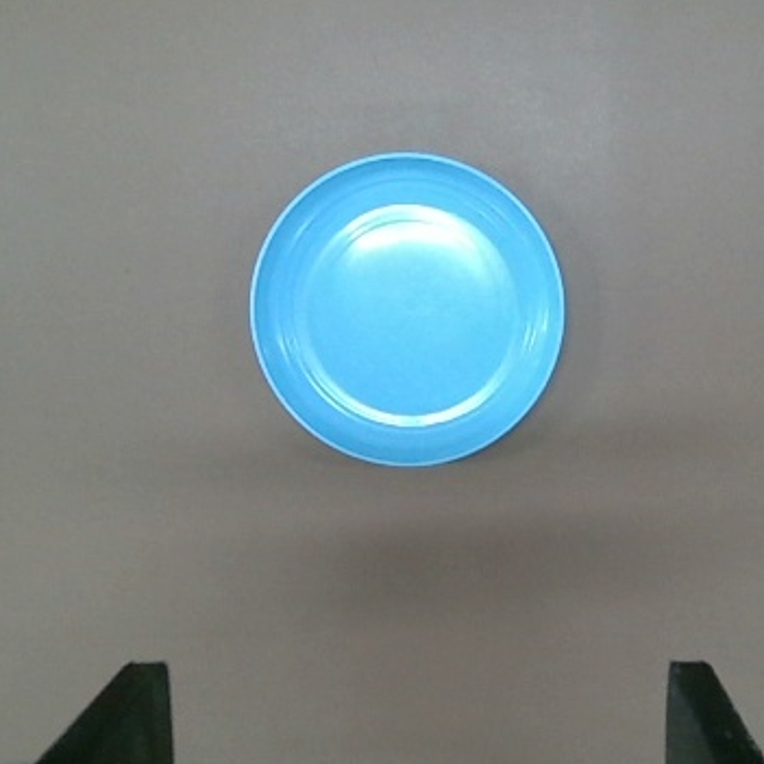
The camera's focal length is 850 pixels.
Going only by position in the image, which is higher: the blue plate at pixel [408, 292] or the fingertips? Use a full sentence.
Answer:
In the image, the blue plate at pixel [408, 292] appears higher than the fingertips.
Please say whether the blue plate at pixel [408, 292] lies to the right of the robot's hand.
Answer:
No
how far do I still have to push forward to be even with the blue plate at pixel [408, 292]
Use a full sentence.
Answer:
Counting only the direction the gripper points, the blue plate at pixel [408, 292] is ahead of the jaw tips by 0.390 metres.
